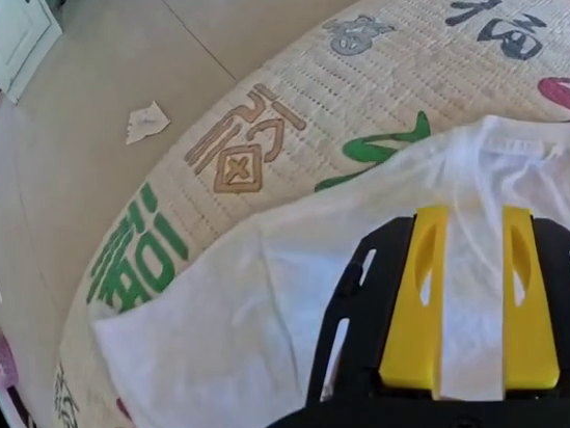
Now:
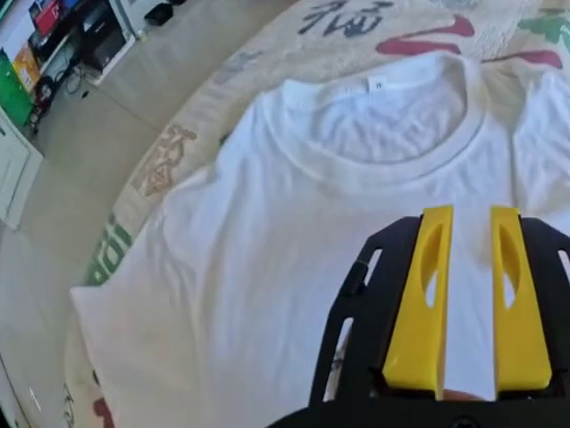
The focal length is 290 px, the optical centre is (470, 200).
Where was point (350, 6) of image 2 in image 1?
[503, 10]
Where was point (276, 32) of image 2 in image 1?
[414, 7]
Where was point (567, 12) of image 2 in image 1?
out of view
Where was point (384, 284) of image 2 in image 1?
on the gripper
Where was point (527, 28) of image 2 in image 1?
out of view
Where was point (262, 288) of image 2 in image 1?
hidden
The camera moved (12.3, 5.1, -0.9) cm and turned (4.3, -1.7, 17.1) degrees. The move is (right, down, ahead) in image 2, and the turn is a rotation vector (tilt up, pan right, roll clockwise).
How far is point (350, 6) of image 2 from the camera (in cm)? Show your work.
In image 1: (503, 10)
Lens distortion: too large to triangulate
Depth by eye ≈ 27.0 cm
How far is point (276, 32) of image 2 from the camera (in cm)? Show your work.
In image 1: (414, 7)
Lens distortion: too large to triangulate
Depth by eye ≈ 23.9 cm
